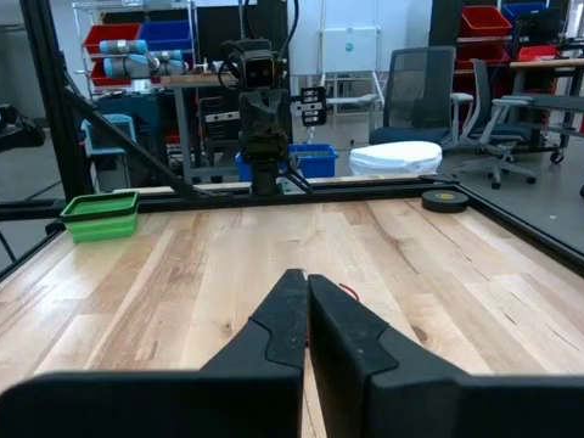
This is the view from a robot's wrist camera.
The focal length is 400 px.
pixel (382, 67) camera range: 4.87 meters.
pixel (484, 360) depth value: 0.35 meters.
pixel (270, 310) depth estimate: 0.08 meters.
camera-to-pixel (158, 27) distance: 3.21 meters.
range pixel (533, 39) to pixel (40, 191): 5.07 meters.
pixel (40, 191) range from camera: 3.51 meters.
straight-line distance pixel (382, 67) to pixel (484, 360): 5.02 meters.
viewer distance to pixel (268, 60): 0.56 meters.
